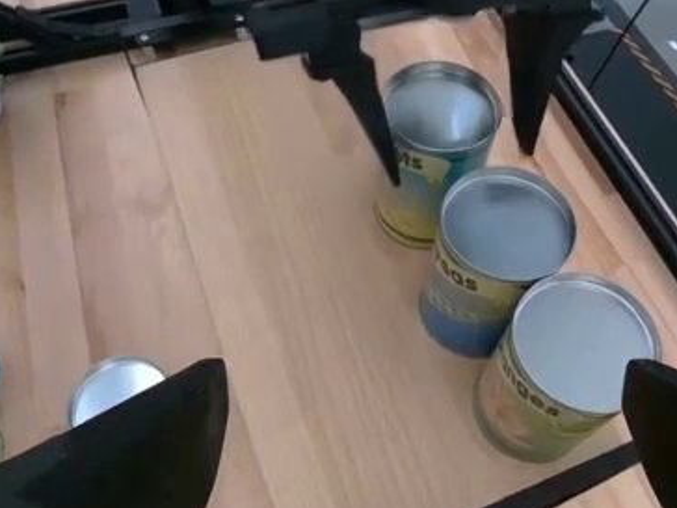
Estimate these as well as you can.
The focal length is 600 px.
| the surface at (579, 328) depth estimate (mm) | 266 |
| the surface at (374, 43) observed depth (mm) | 711 |
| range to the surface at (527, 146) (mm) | 319 |
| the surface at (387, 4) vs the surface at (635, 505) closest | surface at (387, 4) |
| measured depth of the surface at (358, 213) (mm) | 415 |
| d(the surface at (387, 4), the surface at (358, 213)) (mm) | 163 |
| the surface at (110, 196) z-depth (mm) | 604 |
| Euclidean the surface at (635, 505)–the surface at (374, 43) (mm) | 545 |
